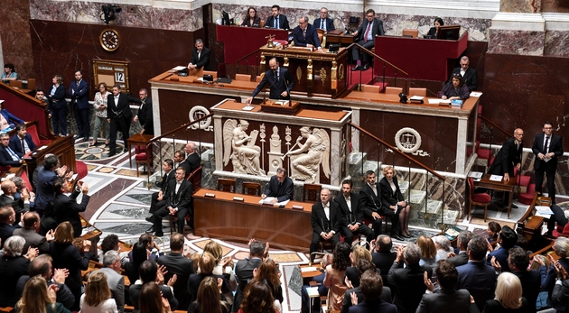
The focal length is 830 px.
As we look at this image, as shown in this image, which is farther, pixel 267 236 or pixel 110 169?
pixel 110 169

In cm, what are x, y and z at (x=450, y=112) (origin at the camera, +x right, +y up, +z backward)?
(257, 69, -1280)

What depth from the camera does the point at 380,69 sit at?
49.2 feet

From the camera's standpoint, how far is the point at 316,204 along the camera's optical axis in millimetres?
11297

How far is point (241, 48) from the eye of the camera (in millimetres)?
15992

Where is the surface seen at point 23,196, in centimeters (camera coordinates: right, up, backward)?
(-348, -53, -1102)

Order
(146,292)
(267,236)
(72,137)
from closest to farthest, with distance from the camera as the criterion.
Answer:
(146,292)
(267,236)
(72,137)

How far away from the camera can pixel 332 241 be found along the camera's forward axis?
11.3 metres

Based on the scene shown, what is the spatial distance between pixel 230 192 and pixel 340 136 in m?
1.88

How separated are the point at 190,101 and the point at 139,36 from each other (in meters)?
2.88

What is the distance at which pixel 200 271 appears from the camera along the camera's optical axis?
791 cm

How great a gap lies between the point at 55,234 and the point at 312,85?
613 centimetres

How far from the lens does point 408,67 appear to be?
14758mm

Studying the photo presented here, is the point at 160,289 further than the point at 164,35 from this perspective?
No

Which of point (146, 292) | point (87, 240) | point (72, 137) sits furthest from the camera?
point (72, 137)

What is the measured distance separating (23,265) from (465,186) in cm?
733

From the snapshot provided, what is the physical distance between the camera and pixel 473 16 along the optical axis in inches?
604

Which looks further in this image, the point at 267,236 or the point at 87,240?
the point at 267,236

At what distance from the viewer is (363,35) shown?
51.3 ft

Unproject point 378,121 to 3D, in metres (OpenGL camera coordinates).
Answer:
(1.52, 0.57, -13.34)

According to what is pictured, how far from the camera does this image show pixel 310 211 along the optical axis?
11.6 meters

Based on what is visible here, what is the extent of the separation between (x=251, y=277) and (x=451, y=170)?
18.9 feet

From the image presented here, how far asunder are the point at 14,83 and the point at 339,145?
296 inches
